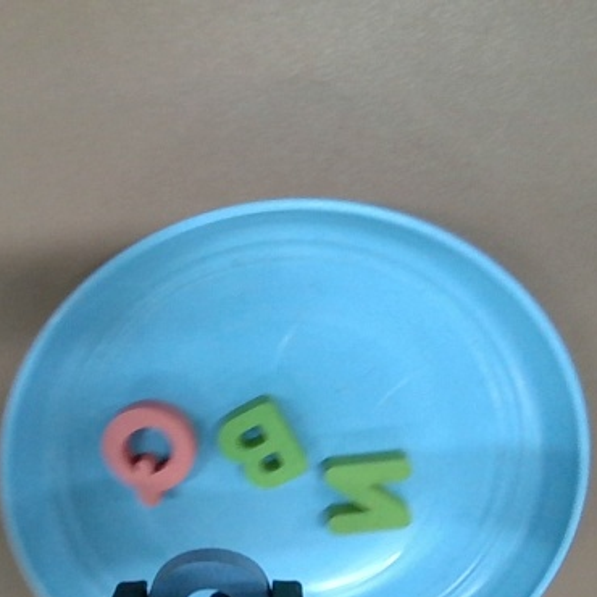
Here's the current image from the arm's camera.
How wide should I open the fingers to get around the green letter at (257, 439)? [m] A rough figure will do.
0.02
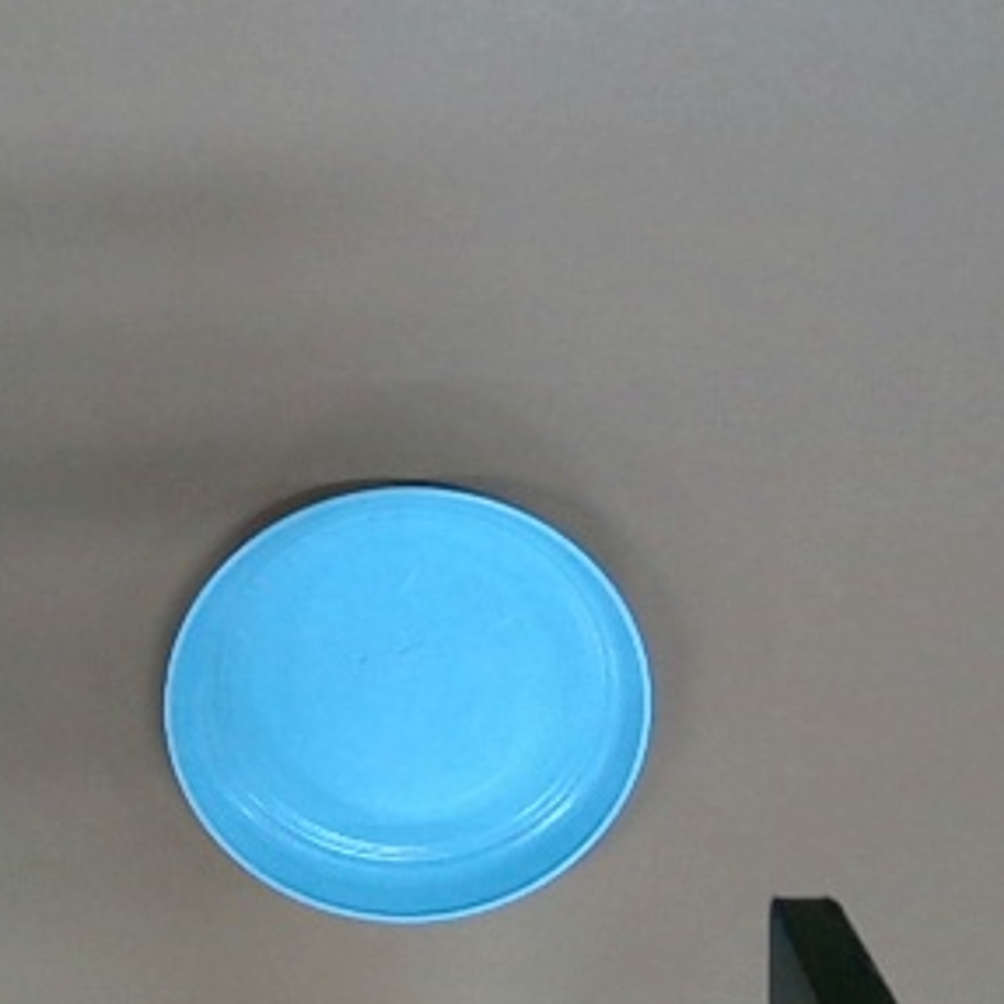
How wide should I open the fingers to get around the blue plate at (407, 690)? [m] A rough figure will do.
0.19
